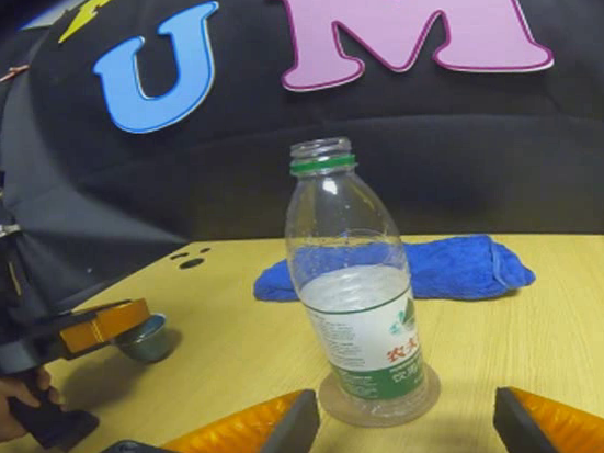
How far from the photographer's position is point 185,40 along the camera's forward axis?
504 millimetres

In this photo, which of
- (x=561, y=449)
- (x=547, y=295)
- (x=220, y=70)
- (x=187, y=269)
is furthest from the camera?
(x=187, y=269)

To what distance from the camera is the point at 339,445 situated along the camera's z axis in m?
0.195

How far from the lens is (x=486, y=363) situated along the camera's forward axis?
237 mm

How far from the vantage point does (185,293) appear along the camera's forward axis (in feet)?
1.756

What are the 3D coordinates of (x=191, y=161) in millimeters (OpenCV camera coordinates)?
(-214, -139, 629)

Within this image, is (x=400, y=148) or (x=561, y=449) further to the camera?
(x=400, y=148)

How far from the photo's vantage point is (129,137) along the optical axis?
654mm

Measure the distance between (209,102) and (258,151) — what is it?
0.135 metres

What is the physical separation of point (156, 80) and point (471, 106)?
0.539 meters

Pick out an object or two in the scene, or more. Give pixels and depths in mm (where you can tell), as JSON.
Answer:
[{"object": "small grey teacup", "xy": [147, 338], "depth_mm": 336}, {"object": "rumpled blue terry cloth", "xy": [456, 265], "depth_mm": 383}, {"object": "uncapped clear plastic water bottle", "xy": [355, 291]}, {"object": "round translucent coaster", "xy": [378, 405], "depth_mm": 207}]

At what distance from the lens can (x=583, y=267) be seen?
1.098 ft

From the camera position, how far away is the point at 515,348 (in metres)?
0.243

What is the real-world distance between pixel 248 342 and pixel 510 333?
0.879 feet

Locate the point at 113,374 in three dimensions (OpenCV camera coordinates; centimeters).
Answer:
(-24.4, 18.2, 34.4)

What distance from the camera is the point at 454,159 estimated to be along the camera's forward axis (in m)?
0.457

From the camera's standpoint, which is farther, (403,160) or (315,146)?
(403,160)

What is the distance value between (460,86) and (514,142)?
0.382ft
